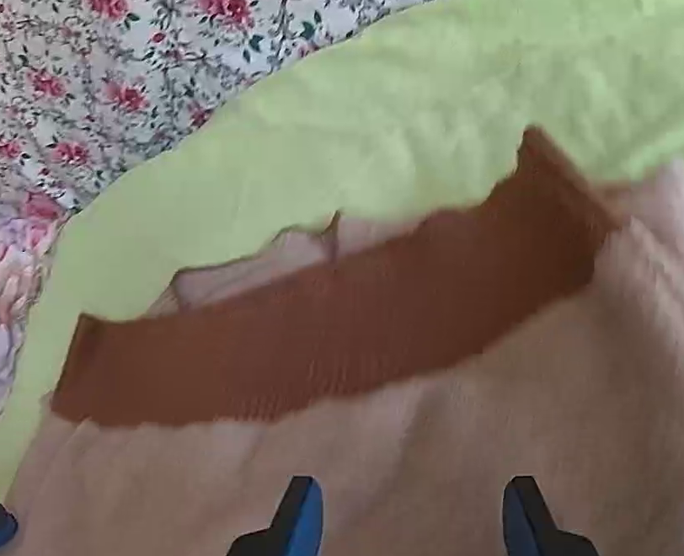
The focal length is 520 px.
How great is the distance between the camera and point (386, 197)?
0.307 metres

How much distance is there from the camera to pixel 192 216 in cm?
42.6

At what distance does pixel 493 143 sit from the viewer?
0.906 feet

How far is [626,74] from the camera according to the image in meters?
0.235

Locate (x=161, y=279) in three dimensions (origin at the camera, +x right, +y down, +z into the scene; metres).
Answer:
(-0.150, -0.003, 0.412)

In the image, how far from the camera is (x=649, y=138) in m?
0.210

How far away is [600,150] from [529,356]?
0.124m

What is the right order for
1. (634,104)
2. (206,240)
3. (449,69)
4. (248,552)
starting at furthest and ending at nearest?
1. (206,240)
2. (449,69)
3. (634,104)
4. (248,552)

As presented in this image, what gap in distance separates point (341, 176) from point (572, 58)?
164mm

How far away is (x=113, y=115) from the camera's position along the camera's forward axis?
1.644 ft

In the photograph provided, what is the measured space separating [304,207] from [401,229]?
0.092 m

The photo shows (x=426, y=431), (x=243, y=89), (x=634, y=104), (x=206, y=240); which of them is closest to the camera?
(x=426, y=431)

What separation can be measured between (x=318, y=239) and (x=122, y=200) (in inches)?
12.89

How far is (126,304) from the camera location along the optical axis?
0.429 meters

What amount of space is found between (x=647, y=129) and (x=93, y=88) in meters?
0.504

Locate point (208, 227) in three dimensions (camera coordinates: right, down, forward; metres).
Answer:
(-0.107, -0.043, 0.405)

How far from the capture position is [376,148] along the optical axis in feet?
1.087

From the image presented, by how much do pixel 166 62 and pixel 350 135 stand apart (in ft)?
0.762

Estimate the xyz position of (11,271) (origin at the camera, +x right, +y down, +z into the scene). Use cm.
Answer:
(-45.0, -2.7, 60.0)

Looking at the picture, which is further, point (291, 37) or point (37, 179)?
point (37, 179)

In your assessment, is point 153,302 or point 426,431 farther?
point 153,302

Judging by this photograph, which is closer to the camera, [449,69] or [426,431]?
[426,431]

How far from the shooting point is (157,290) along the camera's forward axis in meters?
0.409
